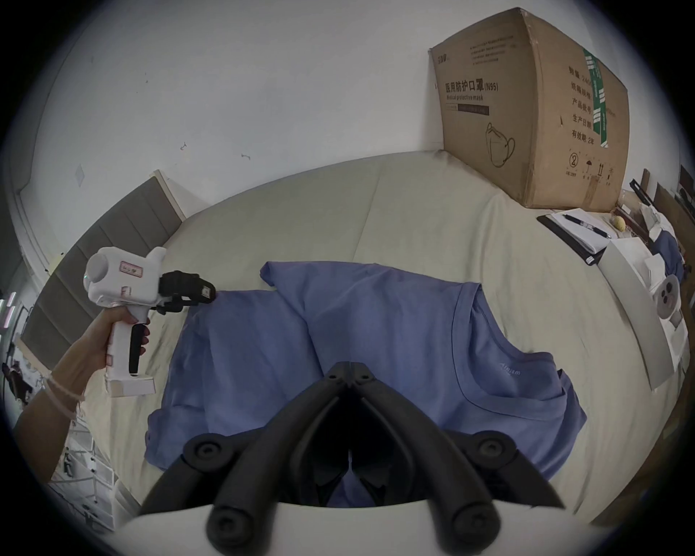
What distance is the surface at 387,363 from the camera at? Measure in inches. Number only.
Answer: 6.9
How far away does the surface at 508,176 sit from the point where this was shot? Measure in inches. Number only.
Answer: 15.1
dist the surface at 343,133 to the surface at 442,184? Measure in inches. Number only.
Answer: 21.3
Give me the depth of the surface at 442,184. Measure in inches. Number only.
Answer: 18.7
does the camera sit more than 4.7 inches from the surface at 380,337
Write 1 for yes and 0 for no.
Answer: 1
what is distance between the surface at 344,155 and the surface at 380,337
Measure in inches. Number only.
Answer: 34.8
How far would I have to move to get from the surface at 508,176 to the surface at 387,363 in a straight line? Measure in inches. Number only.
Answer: 21.7
